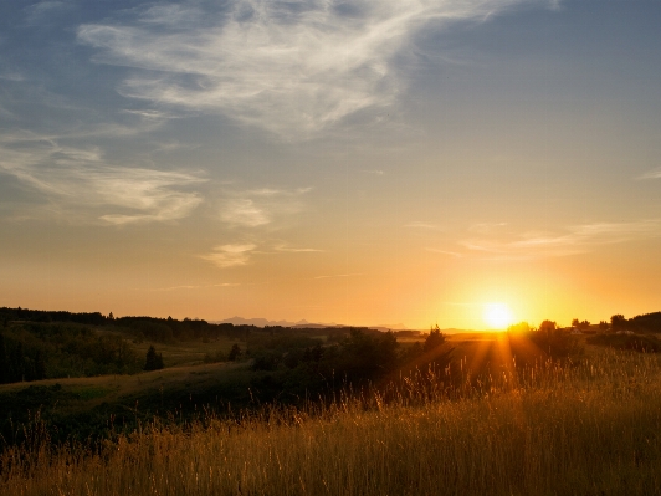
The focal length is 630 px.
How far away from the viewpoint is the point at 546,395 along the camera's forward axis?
11.9 m

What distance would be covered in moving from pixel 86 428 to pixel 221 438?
10.4 metres

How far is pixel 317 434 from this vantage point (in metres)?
10.3

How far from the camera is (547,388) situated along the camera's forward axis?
13487 millimetres

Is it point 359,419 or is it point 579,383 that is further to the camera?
point 579,383

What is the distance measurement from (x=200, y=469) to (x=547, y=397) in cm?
673

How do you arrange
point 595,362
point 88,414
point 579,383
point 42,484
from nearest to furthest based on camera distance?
1. point 42,484
2. point 579,383
3. point 595,362
4. point 88,414

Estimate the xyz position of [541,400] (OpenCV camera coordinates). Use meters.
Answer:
(3.77, 2.74, 11.34)

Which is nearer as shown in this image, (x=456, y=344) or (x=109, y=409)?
(x=109, y=409)

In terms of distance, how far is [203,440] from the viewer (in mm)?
10432

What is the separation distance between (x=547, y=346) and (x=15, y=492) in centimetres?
2878

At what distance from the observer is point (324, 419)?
1268 cm

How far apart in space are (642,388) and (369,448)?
6.65 m

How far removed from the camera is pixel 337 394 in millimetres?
29131

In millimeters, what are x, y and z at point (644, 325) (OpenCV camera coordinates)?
(37767, 9291, 76468)

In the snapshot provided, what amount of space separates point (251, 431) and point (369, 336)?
23.1 m

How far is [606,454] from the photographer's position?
8.26 meters

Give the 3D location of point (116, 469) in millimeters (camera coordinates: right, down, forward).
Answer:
(-3123, 3224, 9144)

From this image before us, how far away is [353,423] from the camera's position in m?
10.5

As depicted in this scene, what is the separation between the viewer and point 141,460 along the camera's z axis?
9.91 meters

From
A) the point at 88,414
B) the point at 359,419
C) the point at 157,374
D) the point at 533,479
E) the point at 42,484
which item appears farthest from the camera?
the point at 157,374

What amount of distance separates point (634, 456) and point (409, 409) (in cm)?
526
